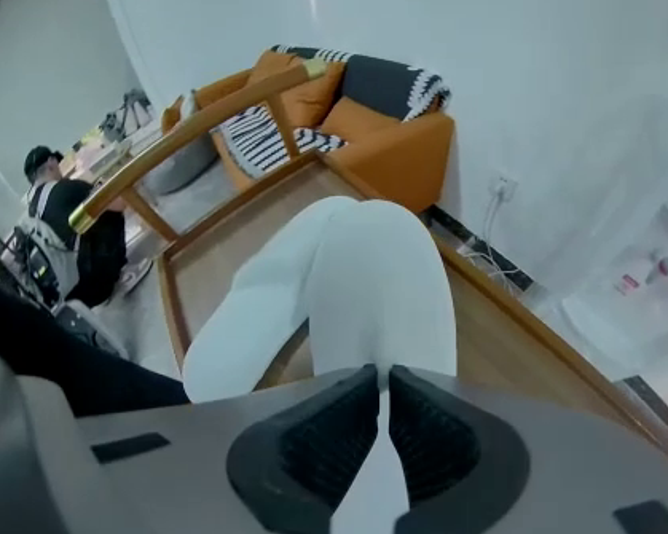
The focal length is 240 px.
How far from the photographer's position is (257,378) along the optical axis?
215 mm

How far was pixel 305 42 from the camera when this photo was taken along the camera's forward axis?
1091 millimetres

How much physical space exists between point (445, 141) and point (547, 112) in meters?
0.360

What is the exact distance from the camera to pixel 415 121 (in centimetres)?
64.8

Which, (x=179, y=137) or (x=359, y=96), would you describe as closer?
(x=179, y=137)

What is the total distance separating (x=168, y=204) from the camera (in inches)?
66.42

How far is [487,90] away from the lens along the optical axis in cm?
48.7

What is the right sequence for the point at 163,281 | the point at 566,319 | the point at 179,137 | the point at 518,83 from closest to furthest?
the point at 179,137, the point at 163,281, the point at 566,319, the point at 518,83

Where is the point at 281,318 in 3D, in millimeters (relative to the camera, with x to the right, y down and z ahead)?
(-52, 50, 239)

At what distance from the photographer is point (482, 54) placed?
430 millimetres

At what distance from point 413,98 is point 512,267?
0.734 metres

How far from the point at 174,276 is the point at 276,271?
0.188 meters

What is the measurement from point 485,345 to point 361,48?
1179 mm

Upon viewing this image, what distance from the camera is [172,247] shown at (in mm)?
347

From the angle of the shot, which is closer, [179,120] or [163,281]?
[163,281]

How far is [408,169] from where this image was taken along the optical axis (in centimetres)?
72.8

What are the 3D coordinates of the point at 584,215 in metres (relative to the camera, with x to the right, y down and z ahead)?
(0.667, -0.131, 0.425)

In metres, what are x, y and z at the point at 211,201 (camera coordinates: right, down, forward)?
(-0.839, -0.425, 1.557)

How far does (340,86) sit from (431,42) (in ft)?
1.577

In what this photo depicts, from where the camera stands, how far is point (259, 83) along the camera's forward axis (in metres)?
0.275

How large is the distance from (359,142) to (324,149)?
303mm

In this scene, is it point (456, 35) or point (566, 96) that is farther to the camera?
point (456, 35)

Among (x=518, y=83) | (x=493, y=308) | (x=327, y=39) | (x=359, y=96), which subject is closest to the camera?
(x=493, y=308)
